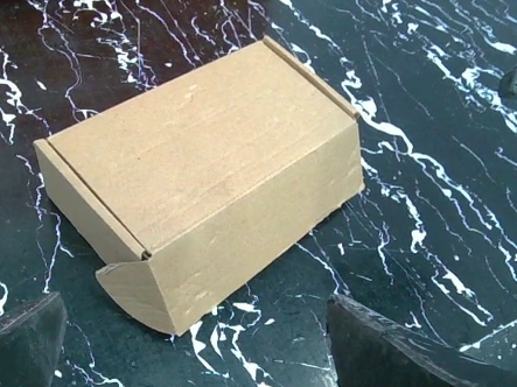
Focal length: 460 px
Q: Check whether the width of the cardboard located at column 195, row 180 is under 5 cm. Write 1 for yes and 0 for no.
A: 0
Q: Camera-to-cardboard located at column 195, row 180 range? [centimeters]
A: Approximately 24.5 cm
